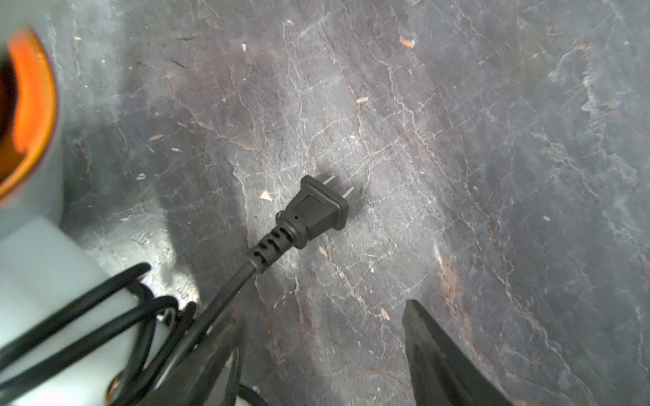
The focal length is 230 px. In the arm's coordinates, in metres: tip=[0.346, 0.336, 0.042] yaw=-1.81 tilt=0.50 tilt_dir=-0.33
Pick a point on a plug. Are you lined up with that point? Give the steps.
Plug: at (316, 207)
Where the gripper would land: (318, 297)
Offset right in the picture ≈ -0.002 m
Offset up in the picture ≈ 0.046 m
Picture right, in the arm's axes = (cos(yaw), sin(yaw)) = (cos(-1.81), sin(-1.81)) = (-0.237, -0.972)
Picture up, in the arm's axes = (-sin(yaw), cos(yaw)) = (0.972, -0.237)
Move = offset right · picture right + offset up · picture up = -0.002 · (-0.237, -0.972) + 0.046 · (0.972, -0.237) = (0.045, -0.009) m
Goal = tip + move = (0.346, 0.336) + (0.045, -0.009) = (0.391, 0.327) m
Length of the move = √(0.045² + (-0.009)²) = 0.046 m
Lined up (within 0.02 m)? 0.046 ≥ 0.02, so no
